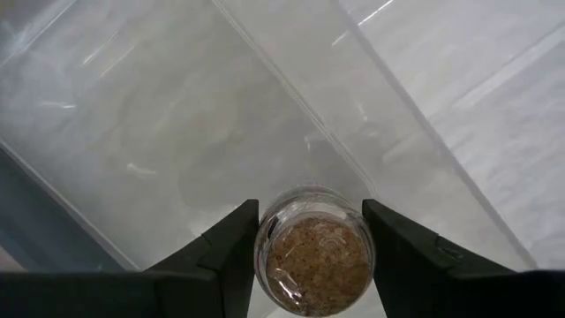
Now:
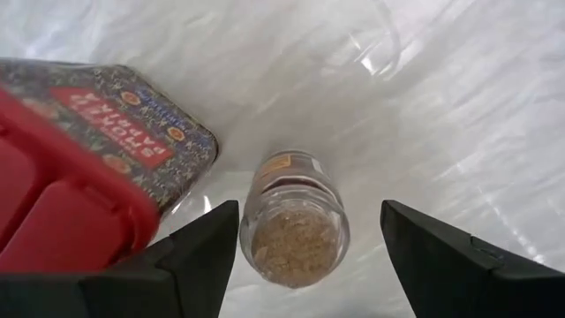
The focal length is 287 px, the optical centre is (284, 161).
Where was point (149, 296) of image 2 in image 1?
on the gripper
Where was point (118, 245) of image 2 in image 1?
moved
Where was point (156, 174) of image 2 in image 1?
out of view
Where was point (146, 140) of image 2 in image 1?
out of view
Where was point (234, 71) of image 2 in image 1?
out of view
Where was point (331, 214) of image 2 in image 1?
moved
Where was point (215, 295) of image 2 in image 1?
on the gripper
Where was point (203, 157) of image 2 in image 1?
out of view
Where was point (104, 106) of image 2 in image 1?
out of view
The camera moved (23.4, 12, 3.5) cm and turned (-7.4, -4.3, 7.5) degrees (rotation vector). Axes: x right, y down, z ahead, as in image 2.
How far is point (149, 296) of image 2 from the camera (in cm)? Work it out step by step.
Match in image 1: it moves with the camera, so can't triangulate
Depth by eye ~ 5.0 cm
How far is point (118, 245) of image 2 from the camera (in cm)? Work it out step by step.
Match in image 1: it moved, so can't triangulate
Depth by eye ~ 7.0 cm
